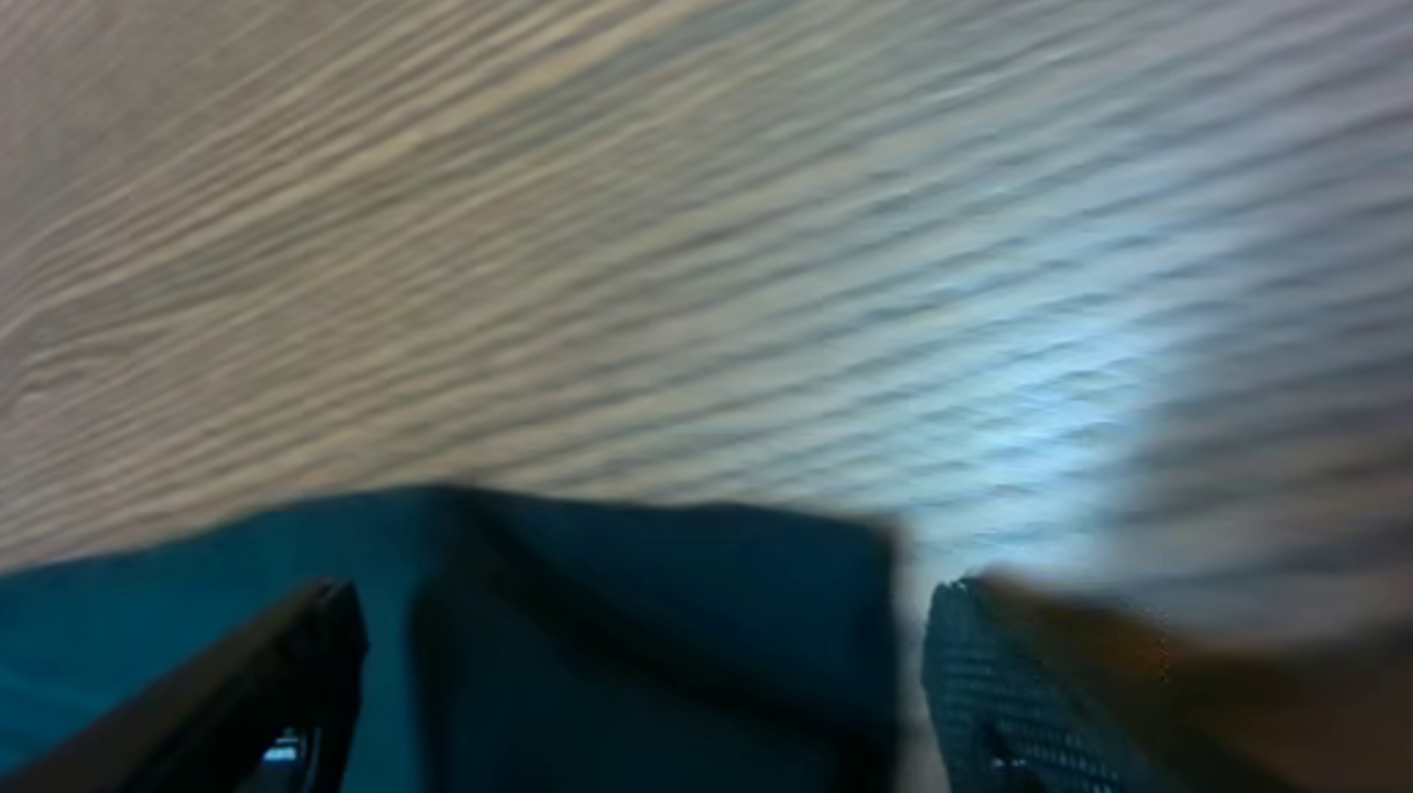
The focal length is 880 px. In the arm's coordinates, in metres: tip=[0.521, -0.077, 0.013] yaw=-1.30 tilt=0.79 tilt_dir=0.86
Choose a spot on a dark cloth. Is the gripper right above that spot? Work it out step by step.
Dark cloth: pixel (629, 648)
Where the gripper would land: (723, 600)
Error right in the image ≈ -0.015 m
Error up in the image ≈ -0.007 m
Image right, in the arm's axes = (cos(yaw), sin(yaw)) = (cos(-1.30), sin(-1.30)) = (0.267, -0.964)
Image up, in the arm's axes = (-sin(yaw), cos(yaw)) = (0.964, 0.267)
Move = error right × image right + error up × image up = -0.015 × (0.267, -0.964) + (-0.007) × (0.964, 0.267) = (-0.011, 0.013) m
New position = tip + move = (0.521, -0.077) + (-0.011, 0.013) = (0.510, -0.064) m
Distance to move = √((-0.011)² + 0.013²) = 0.017 m
Lined up (within 0.02 m)? 0.017 < 0.02, so yes
